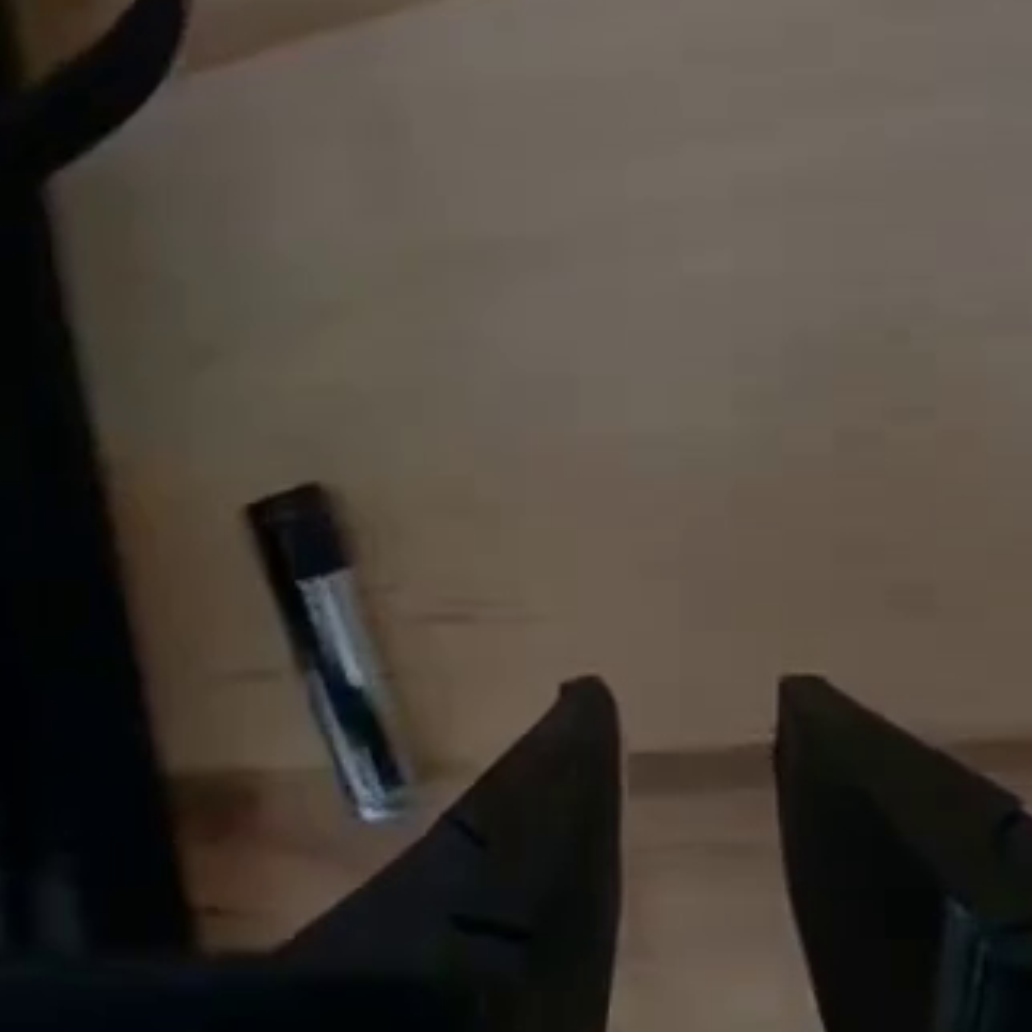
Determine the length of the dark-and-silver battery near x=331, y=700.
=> I'd guess 4.7 centimeters.
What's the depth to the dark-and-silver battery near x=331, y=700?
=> Its depth is about 14.1 centimeters.
